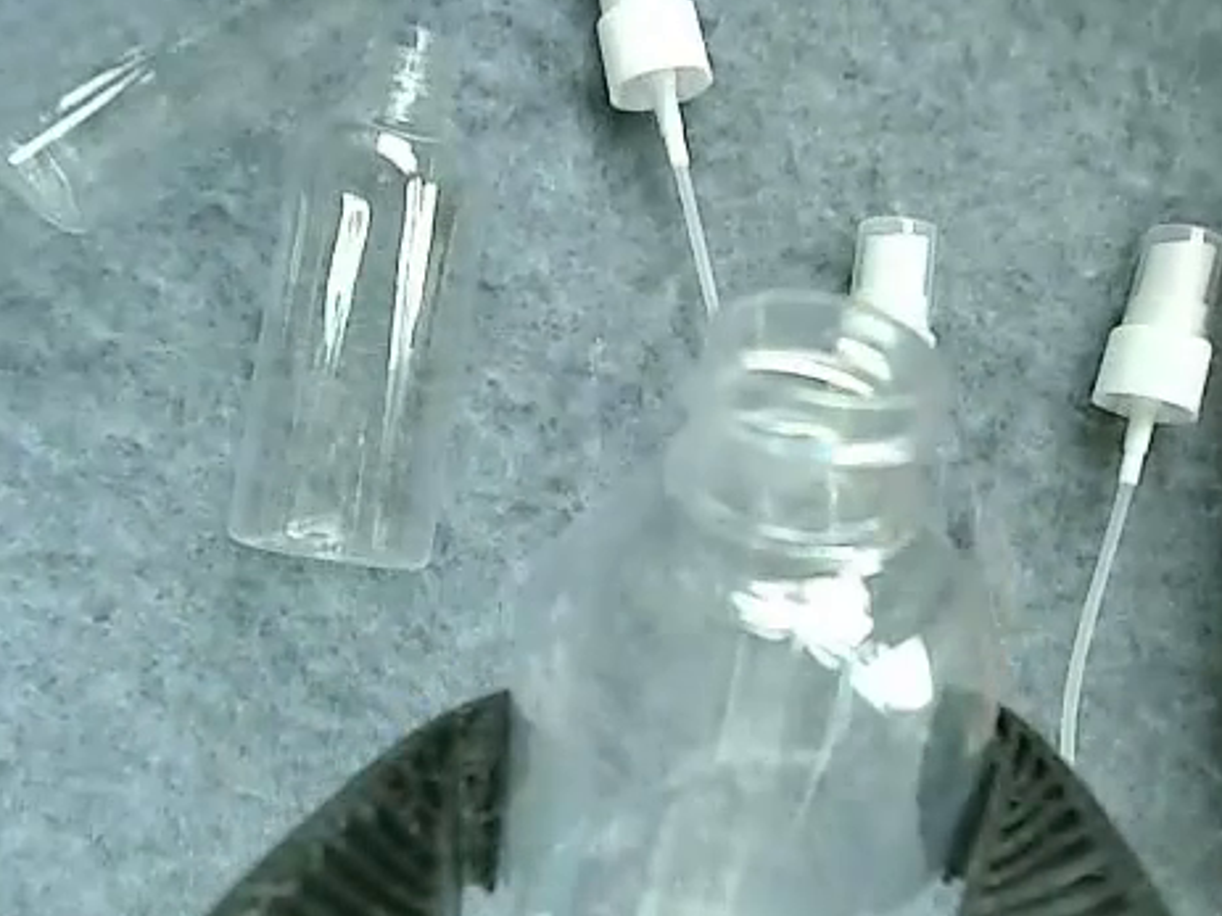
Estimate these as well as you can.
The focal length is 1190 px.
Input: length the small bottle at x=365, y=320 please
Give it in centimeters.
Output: ~12 cm
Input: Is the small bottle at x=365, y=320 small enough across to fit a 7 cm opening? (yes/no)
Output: yes
